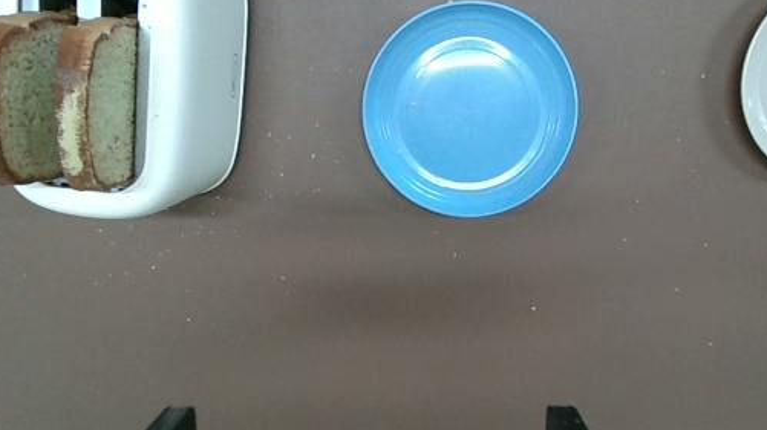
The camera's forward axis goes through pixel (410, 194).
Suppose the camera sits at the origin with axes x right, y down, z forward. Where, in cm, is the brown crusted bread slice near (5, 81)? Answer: (-23.5, -6.5, 34.0)
